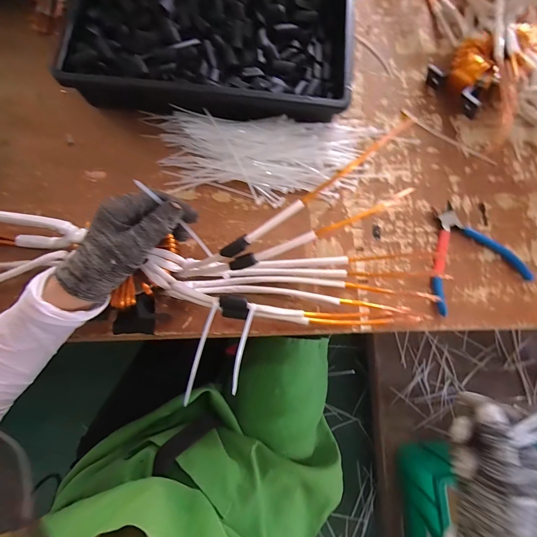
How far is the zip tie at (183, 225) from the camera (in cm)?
30.2
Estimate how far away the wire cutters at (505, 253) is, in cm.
38.9
